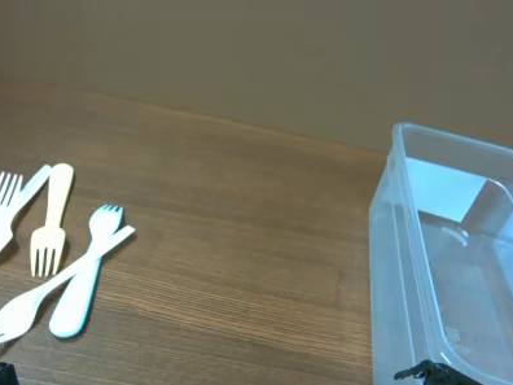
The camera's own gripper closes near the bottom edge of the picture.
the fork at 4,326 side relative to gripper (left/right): left
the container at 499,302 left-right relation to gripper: right
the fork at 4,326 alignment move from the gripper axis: 0.145 m left / 0.106 m down
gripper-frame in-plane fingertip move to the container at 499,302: 0.253 m right / 0.151 m down
